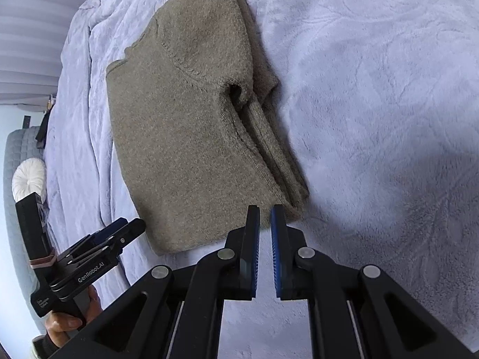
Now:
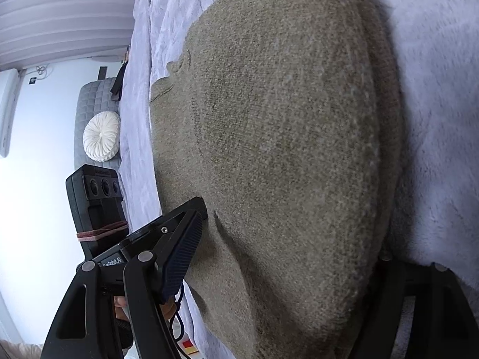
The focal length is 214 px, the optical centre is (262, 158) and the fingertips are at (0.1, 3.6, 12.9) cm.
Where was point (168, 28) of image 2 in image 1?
[121, 34]
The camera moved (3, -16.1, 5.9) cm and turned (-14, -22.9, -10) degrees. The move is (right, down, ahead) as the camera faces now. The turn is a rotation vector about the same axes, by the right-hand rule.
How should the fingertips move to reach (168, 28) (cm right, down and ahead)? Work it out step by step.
In image 1: (121, 34)
Lens distortion: too large to triangulate
Depth by eye: about 22.6 cm
Right of the camera: about -12.6 cm
Down from the camera: about -17.4 cm
Offset = (right, down, depth) - fingertips = (-12.6, -17.4, 22.6) - (0.1, 3.6, 12.9) = (-12.7, -21.0, 9.7) cm
Would the fingertips close on that exact spot? no
